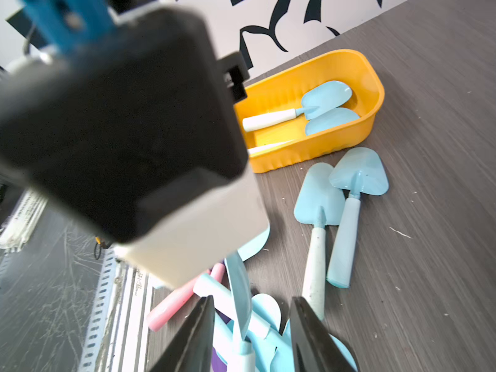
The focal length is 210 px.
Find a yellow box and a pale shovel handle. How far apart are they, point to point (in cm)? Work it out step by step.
Yellow box: at (277, 93), depth ≈ 39.8 cm
Pale shovel handle: at (265, 120), depth ≈ 39.4 cm
Offset in the image plane ≈ 5.5 cm
Depth offset = 39.8 − 39.4 = 0.4 cm
Straight-line distance = √(offset in the image plane² + depth offset²) = √(5.5² + 0.4²) = 5.5 cm
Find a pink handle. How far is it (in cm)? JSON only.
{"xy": [178, 297], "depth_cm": 29.6}
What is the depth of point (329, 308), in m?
0.246
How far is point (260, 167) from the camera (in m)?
0.346
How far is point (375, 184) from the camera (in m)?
0.269
